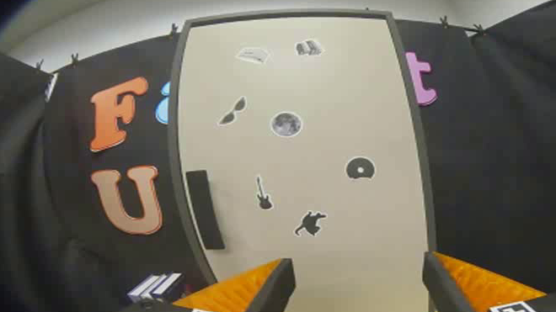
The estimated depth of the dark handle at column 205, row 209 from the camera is 35.7cm.
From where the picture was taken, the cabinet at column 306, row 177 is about 38.3cm away.
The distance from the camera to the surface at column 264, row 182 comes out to 38.3cm.
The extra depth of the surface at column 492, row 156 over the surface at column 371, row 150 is 49.5cm.
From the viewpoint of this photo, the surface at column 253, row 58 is 39.4cm away.
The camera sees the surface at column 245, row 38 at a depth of 39.8cm.
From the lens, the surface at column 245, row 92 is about 39.0cm away.
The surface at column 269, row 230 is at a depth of 38.2cm.
